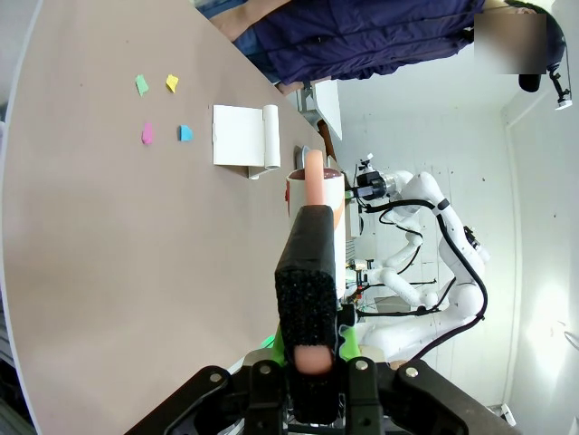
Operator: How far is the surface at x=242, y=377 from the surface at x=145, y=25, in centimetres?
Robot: 42.7
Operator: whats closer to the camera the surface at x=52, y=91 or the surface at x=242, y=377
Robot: surface at x=242, y=377
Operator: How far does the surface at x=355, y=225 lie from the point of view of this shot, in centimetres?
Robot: 313.9
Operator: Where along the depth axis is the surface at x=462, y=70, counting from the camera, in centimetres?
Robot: 283.8
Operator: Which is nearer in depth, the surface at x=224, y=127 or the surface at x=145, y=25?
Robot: surface at x=145, y=25
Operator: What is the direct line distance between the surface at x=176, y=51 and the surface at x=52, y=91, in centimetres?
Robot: 22.8
